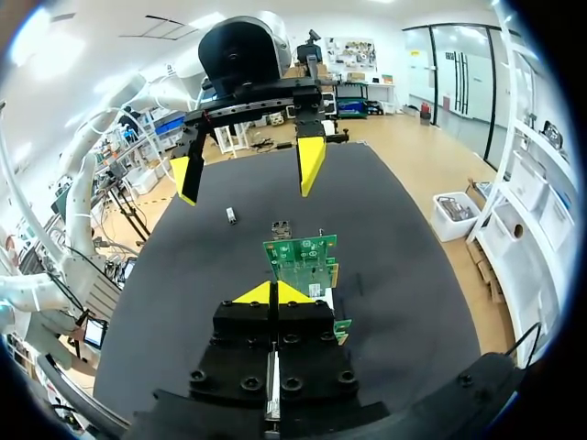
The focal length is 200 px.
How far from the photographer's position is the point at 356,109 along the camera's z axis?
3308 millimetres

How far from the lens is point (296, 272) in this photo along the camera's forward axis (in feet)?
0.584

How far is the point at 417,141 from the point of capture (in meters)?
2.229

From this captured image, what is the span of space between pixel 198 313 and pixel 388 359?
29.3 centimetres

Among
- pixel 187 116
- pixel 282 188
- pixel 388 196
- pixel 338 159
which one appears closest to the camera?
pixel 187 116

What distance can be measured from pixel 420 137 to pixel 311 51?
2075mm

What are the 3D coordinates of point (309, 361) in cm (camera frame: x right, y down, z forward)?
(1.0, 5.3, 5.4)

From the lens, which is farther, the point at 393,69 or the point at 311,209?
the point at 393,69

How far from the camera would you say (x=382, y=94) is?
3.363 meters

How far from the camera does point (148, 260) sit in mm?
385

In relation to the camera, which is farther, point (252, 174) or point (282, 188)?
point (252, 174)

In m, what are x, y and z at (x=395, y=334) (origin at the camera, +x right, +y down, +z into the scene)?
(0.151, 0.160, 0.190)

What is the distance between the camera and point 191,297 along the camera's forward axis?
0.296 m

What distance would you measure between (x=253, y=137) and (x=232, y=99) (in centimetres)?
328.0

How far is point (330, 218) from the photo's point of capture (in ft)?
1.253

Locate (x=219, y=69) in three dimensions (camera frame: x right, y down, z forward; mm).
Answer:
(-60, -138, 138)

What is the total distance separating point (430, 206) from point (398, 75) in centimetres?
378.2

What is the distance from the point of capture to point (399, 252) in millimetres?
285

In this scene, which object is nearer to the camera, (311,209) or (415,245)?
(415,245)

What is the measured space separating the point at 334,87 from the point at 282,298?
12.907 feet

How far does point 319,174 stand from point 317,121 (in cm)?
37.8

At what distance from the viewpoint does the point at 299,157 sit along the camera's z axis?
0.137 meters

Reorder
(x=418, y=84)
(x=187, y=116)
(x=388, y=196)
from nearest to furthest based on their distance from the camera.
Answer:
(x=187, y=116) < (x=388, y=196) < (x=418, y=84)
